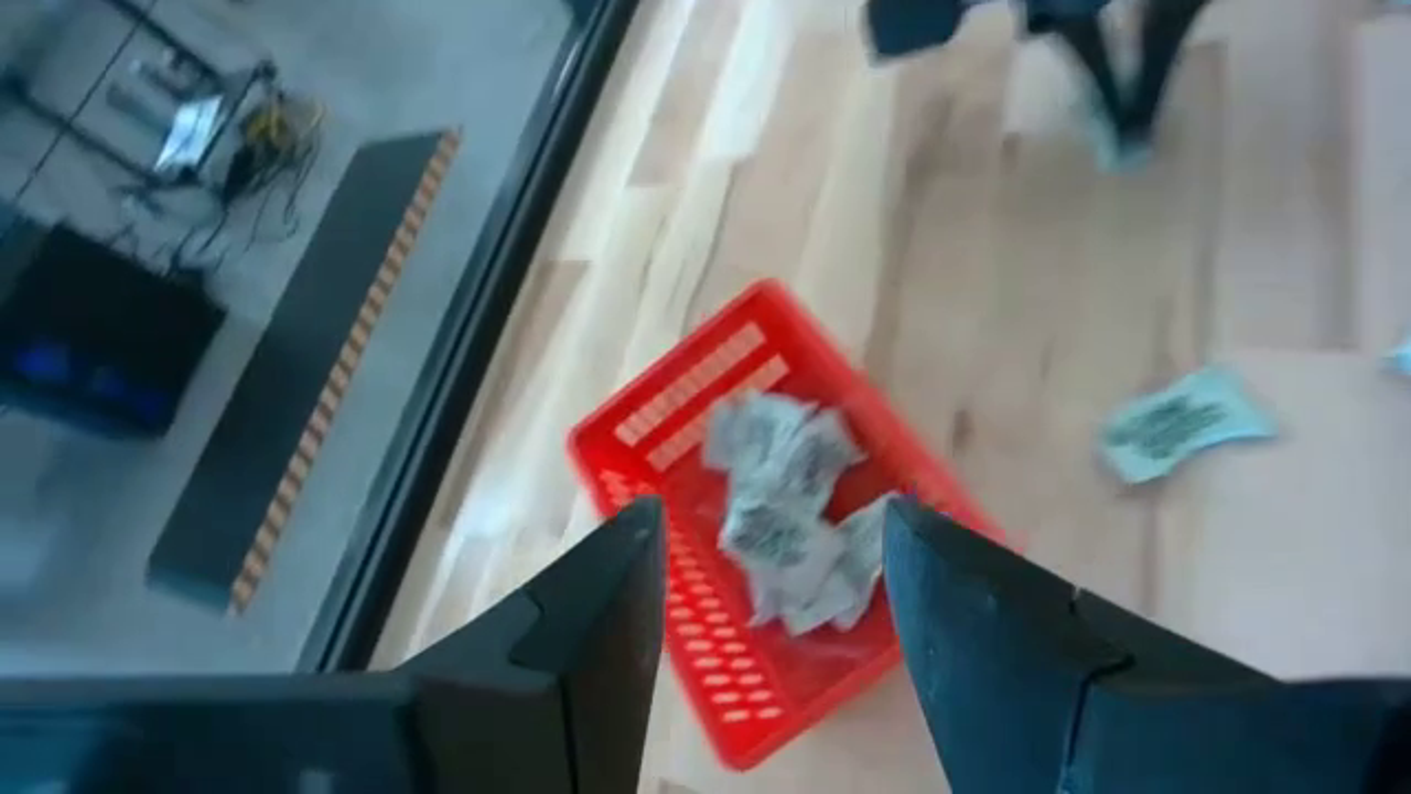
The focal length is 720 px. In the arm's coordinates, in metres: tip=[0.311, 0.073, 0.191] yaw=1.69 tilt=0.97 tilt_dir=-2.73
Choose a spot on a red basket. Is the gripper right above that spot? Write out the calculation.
Red basket: at (766, 680)
Going straight down, the gripper lands at: (940, 710)
Gap right in the image ~ -0.063 m
Gap up in the image ~ 0.014 m
Image right, in the arm's axes = (cos(yaw), sin(yaw)) = (cos(1.69), sin(1.69)) = (-0.119, 0.993)
Image up, in the arm's axes = (-sin(yaw), cos(yaw)) = (-0.993, -0.119)
Move = gap right * image right + gap up * image up = -0.063 * (-0.119, 0.993) + 0.014 * (-0.993, -0.119) = (-0.006, -0.064) m
Target = tip + move = (0.311, 0.073) + (-0.006, -0.064) = (0.305, 0.009) m
Distance to move = sqrt((-0.006)**2 + (-0.064)**2) = 0.064 m
Lined up (within 0.02 m)? 0.064 >= 0.02, so no
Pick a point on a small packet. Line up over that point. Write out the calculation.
Small packet: at (1198, 415)
Going straight down, the gripper lands at: (940, 710)
Gap right in the image ~ 0.106 m
Gap up in the image ~ 0.089 m
Image right, in the arm's axes = (cos(yaw), sin(yaw)) = (cos(1.69), sin(1.69)) = (-0.119, 0.993)
Image up, in the arm's axes = (-sin(yaw), cos(yaw)) = (-0.993, -0.119)
Move = gap right * image right + gap up * image up = 0.106 * (-0.119, 0.993) + 0.089 * (-0.993, -0.119) = (-0.101, 0.095) m
Target = tip + move = (0.311, 0.073) + (-0.101, 0.095) = (0.210, 0.168) m
Distance to move = sqrt((-0.101)**2 + 0.095**2) = 0.139 m
Already lined up (within 0.02 m)? 0.139 >= 0.02, so no
